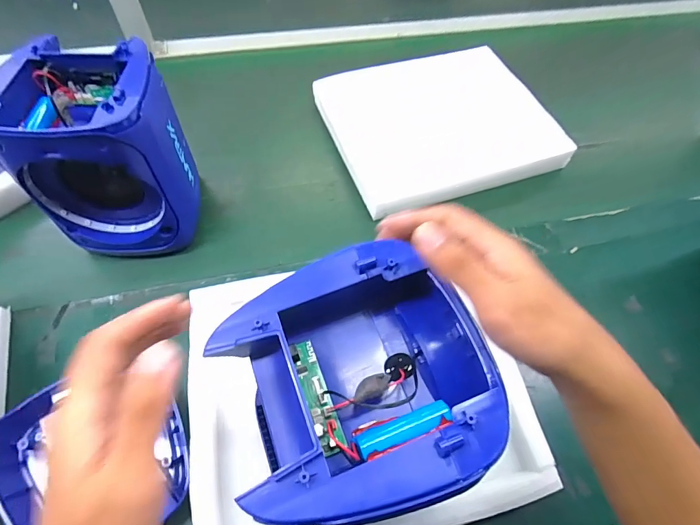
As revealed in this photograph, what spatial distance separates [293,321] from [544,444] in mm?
299

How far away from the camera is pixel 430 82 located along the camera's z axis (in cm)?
73.1

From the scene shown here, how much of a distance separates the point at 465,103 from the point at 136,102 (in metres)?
0.536

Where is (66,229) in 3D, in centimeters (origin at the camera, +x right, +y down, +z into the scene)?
(-36.1, -4.2, 50.3)

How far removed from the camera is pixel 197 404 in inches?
16.53

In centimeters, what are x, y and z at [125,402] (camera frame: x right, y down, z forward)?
(-11.4, 7.1, 20.0)

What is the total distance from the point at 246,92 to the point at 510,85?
473mm

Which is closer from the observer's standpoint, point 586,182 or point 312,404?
point 312,404

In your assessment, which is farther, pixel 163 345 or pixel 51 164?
pixel 51 164

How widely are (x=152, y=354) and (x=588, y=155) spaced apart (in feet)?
2.373

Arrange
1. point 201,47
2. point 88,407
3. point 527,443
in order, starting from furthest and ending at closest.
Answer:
1. point 201,47
2. point 527,443
3. point 88,407

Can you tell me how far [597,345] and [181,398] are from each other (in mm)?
381

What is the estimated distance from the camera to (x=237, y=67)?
68.6 cm

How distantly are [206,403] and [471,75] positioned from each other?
2.300 ft

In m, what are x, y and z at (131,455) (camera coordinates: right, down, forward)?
(-0.106, 0.093, 0.191)

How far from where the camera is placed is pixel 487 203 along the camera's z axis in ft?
2.379

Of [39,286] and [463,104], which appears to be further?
[463,104]

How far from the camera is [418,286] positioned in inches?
12.13

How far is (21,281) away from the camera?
0.592 meters

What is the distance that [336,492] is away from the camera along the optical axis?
22.7cm

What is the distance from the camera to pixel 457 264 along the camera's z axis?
24.7 centimetres

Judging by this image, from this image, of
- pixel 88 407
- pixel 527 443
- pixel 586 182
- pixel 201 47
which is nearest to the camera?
pixel 88 407

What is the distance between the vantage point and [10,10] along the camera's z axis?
1130 mm
